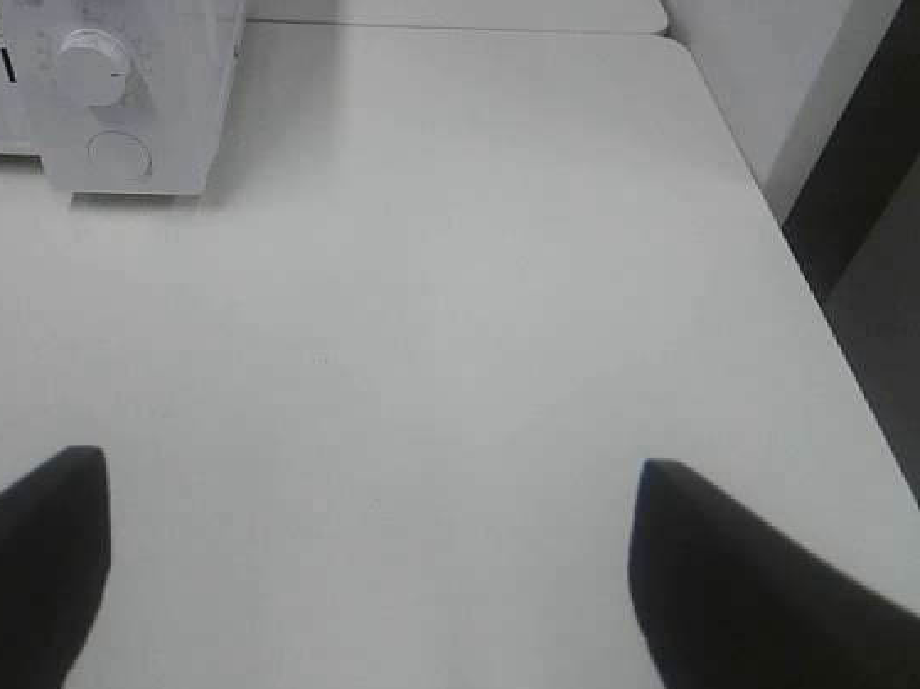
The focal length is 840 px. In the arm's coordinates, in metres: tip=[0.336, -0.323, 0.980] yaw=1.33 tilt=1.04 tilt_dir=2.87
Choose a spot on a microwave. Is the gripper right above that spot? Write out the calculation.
Microwave: at (64, 41)
Spot straight below the gripper: below the picture
Offset right in the picture ~ -0.148 m
Offset up in the picture ~ 0.327 m
Picture right, in the arm's axes = (cos(yaw), sin(yaw)) = (cos(1.33), sin(1.33)) = (0.238, 0.971)
Picture up, in the arm's axes = (-sin(yaw), cos(yaw)) = (-0.971, 0.238)
Move = offset right * picture right + offset up * picture up = -0.148 * (0.238, 0.971) + 0.327 * (-0.971, 0.238) = (-0.353, -0.066) m
New position = tip + move = (0.336, -0.323) + (-0.353, -0.066) = (-0.017, -0.389) m
Length of the move = sqrt((-0.353)**2 + (-0.066)**2) = 0.359 m
Lined up (within 0.02 m)? 0.359 >= 0.02, so no
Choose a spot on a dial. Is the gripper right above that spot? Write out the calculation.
Dial: at (90, 63)
Spot straight below the gripper: below the picture
Offset right in the picture ~ -0.134 m
Offset up in the picture ~ 0.315 m
Picture right, in the arm's axes = (cos(yaw), sin(yaw)) = (cos(1.33), sin(1.33)) = (0.238, 0.971)
Picture up, in the arm's axes = (-sin(yaw), cos(yaw)) = (-0.971, 0.238)
Move = offset right * picture right + offset up * picture up = -0.134 * (0.238, 0.971) + 0.315 * (-0.971, 0.238) = (-0.338, -0.055) m
New position = tip + move = (0.336, -0.323) + (-0.338, -0.055) = (-0.002, -0.378) m
Length of the move = sqrt((-0.338)**2 + (-0.055)**2) = 0.342 m
Lined up (within 0.02 m)? 0.342 >= 0.02, so no
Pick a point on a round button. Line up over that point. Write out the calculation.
Round button: at (120, 155)
Spot straight below the gripper: below the picture
Offset right in the picture ~ -0.132 m
Offset up in the picture ~ 0.323 m
Picture right, in the arm's axes = (cos(yaw), sin(yaw)) = (cos(1.33), sin(1.33)) = (0.238, 0.971)
Picture up, in the arm's axes = (-sin(yaw), cos(yaw)) = (-0.971, 0.238)
Move = offset right * picture right + offset up * picture up = -0.132 * (0.238, 0.971) + 0.323 * (-0.971, 0.238) = (-0.345, -0.051) m
New position = tip + move = (0.336, -0.323) + (-0.345, -0.051) = (-0.009, -0.374) m
Length of the move = sqrt((-0.345)**2 + (-0.051)**2) = 0.349 m
Lined up to begin with (within 0.02 m)? 0.349 >= 0.02, so no
